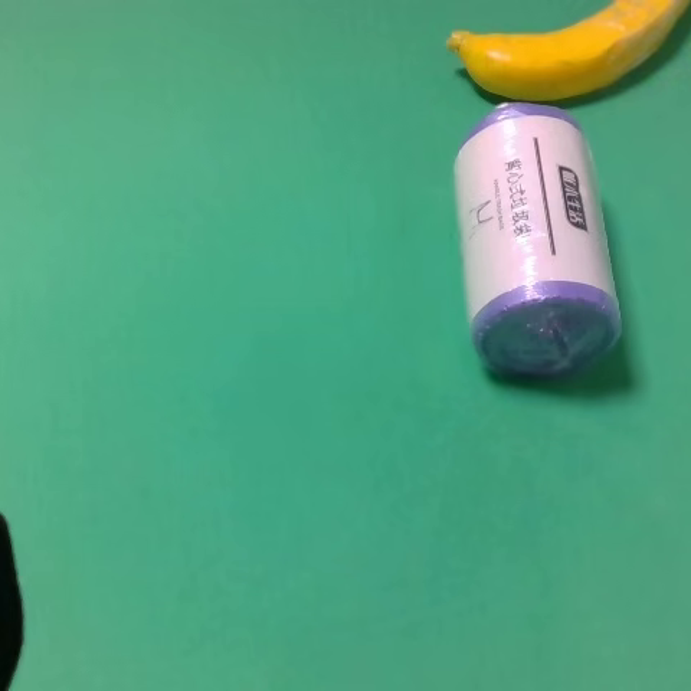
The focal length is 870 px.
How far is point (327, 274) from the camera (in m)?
0.442
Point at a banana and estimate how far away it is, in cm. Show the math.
Pixel: (575, 41)
Edge pixels: (467, 73), (668, 35)
Size in the image = sqrt((668 - 467)^2 + (73 - 35)^2) = 205 px
Actual size: about 11.8 cm
Distance from the camera = focal length * actual size / size in the image = 870 * 11.8 / 205 = 50.1 cm
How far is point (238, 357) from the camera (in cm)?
41.8
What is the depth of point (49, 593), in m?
0.361
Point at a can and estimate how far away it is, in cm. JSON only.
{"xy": [536, 245], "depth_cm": 36.7}
